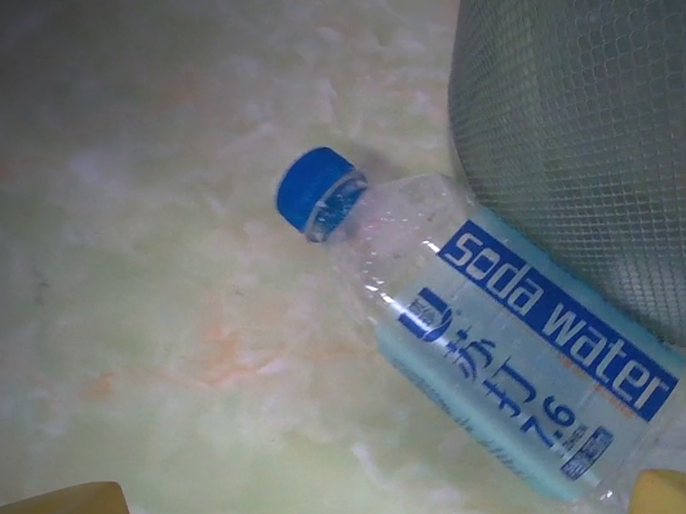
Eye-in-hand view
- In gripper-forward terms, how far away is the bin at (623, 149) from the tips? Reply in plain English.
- Counting only the direction the gripper points, the bin at (623, 149) is ahead of the jaw tips by 54 mm.
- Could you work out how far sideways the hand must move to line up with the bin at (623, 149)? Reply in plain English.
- The arm's lateral step to align the jaws with the bin at (623, 149) is 59 mm to the right.
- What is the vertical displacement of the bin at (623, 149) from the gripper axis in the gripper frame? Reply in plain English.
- For the arm to point straight at the bin at (623, 149), its up/down shift in the gripper's own frame is 56 mm up.
